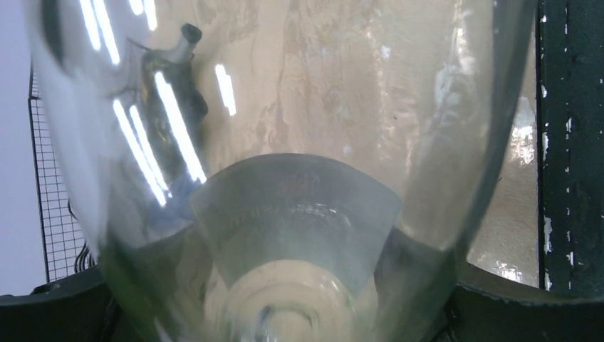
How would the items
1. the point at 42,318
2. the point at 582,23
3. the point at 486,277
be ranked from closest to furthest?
the point at 42,318 → the point at 486,277 → the point at 582,23

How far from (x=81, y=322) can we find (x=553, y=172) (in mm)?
184

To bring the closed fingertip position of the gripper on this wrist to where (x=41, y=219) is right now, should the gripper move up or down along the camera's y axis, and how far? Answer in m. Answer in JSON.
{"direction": "down", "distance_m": 0.061}

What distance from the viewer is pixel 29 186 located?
56.3 cm

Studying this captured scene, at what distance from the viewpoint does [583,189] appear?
13.5cm

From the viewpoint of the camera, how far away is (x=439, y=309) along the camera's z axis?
0.081 metres

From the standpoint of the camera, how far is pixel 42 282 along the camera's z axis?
0.575 metres

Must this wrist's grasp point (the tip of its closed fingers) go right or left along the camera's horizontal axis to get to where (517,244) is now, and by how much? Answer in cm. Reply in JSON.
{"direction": "right", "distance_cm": 11.7}

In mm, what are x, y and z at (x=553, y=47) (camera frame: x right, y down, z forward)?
(114, -58, 140)

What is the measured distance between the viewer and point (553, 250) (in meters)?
0.145

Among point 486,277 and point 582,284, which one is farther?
point 582,284

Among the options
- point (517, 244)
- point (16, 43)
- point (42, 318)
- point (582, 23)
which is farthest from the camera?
point (16, 43)

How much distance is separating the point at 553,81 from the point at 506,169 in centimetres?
4.6

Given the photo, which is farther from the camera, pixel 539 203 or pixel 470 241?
pixel 470 241

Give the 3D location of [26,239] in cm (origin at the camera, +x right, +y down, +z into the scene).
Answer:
(-51.9, 12.2, 56.1)

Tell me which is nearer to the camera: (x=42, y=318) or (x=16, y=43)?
(x=42, y=318)

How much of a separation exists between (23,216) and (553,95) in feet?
2.524

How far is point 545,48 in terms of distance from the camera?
14.2 cm

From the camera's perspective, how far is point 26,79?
56.2 centimetres

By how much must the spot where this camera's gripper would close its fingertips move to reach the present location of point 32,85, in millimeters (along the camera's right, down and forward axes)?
(-505, -188, 418)

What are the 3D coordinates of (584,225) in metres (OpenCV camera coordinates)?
(0.124, 0.023, 0.136)

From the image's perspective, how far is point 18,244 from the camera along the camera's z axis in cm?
55.3

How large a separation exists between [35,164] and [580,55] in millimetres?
757

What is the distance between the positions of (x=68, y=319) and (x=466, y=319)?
0.269 feet

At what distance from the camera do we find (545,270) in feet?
0.484

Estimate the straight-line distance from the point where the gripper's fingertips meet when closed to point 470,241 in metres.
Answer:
0.107

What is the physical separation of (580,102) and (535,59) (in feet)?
0.095
